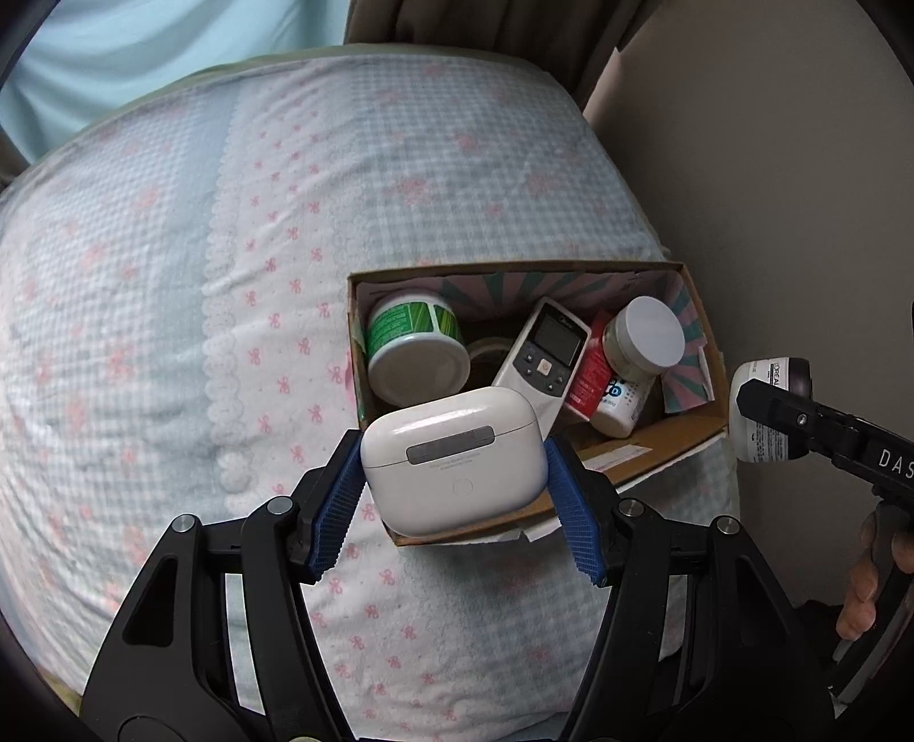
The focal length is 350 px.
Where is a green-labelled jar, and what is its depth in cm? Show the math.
Location: (412, 349)
Opposite edges: (367, 359), (461, 335)
Size in the image = sqrt((461 - 367)^2 + (359 - 335)^2) = 97 px
True size: about 6.3 cm
Distance from the camera = focal length * true size / size in the image = 350 * 6.3 / 97 = 22.7 cm
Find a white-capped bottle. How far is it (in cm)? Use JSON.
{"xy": [634, 354], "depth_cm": 26.9}
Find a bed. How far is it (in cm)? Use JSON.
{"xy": [172, 286], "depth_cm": 27.9}
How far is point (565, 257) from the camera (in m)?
0.386
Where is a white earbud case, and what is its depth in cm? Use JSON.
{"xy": [452, 460], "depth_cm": 10.0}
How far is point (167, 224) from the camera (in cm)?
29.1
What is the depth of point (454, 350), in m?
0.229
